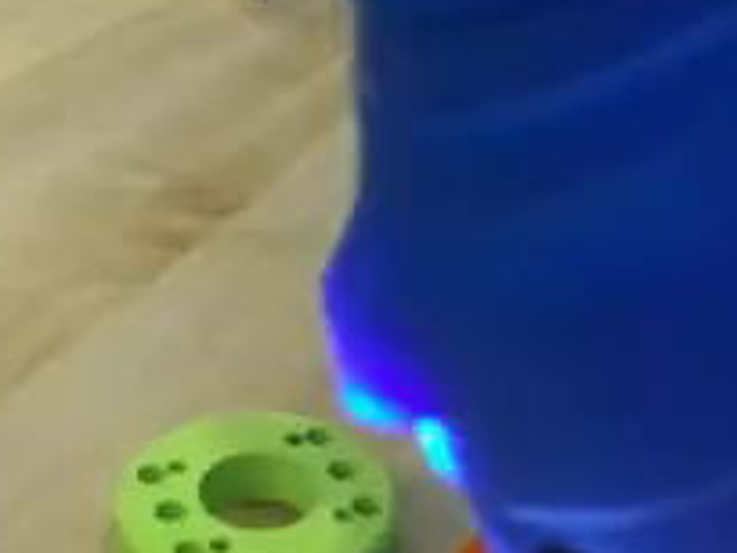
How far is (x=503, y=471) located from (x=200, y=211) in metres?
0.49

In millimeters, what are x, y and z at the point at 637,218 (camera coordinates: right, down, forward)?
(20, -4, 101)

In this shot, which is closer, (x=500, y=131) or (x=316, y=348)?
(x=500, y=131)

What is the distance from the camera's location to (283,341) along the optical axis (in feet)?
1.69

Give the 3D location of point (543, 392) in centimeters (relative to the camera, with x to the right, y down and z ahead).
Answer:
(1.5, 1.0, 11.3)

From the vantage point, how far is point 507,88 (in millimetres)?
101

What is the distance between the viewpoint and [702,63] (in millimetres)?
95

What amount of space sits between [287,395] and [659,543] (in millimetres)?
369

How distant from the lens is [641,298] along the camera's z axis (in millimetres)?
104

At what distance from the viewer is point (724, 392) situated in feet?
0.36

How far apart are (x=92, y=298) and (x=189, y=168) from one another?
0.12 m

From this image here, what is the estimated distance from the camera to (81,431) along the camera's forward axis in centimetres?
45.9

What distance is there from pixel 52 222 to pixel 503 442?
1.625 ft

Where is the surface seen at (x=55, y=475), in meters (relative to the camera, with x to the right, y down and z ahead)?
(-0.105, 0.067, 0.437)

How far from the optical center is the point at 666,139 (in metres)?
0.10

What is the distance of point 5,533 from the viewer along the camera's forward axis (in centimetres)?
41.0

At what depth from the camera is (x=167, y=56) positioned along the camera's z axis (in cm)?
76.4

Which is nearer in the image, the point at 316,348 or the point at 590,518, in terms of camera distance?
the point at 590,518

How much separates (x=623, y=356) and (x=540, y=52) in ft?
0.09
